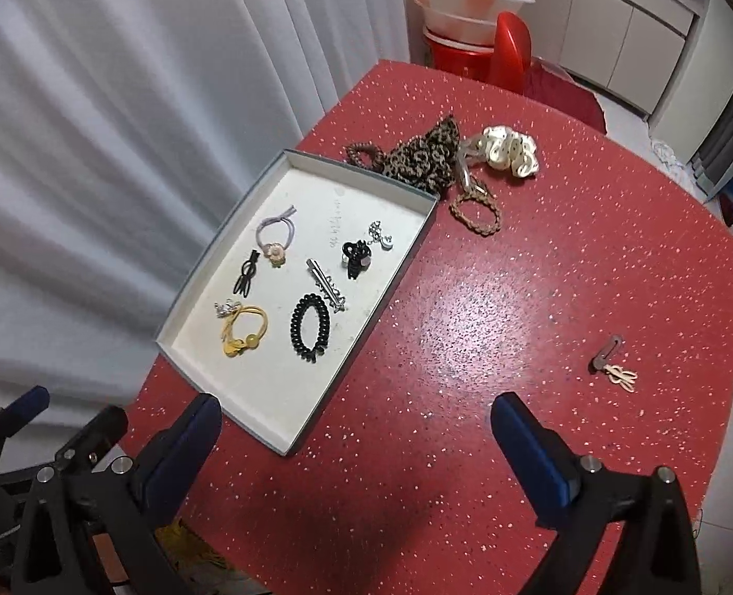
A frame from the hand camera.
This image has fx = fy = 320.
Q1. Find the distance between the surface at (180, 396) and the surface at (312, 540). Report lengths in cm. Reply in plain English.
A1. Around 22.2cm.

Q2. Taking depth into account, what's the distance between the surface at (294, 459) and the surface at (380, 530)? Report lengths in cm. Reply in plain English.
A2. Around 11.1cm.

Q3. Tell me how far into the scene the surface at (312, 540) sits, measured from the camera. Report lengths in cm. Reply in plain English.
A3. About 24.9cm from the camera.

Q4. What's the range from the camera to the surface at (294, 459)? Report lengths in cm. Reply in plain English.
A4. Approximately 28.1cm.

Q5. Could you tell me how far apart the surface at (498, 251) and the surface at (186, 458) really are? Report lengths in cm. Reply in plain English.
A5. roughly 32.9cm

